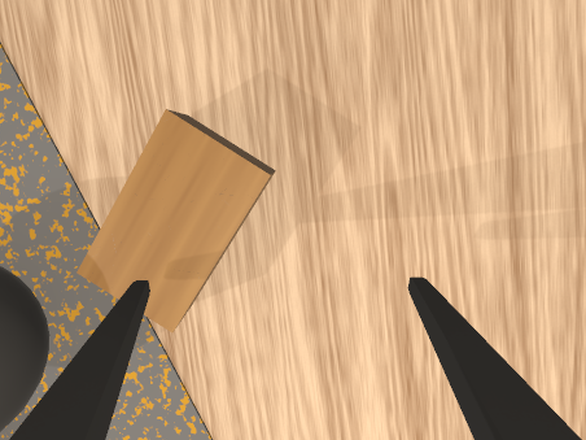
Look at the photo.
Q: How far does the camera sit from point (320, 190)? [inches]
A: 6.0 in
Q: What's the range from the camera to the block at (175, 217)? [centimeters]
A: 12.9 cm
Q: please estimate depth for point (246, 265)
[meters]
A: 0.159 m
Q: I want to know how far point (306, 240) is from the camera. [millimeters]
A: 157 mm
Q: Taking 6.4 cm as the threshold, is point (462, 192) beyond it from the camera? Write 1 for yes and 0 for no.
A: 1
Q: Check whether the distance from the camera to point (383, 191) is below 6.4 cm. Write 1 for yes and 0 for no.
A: 0
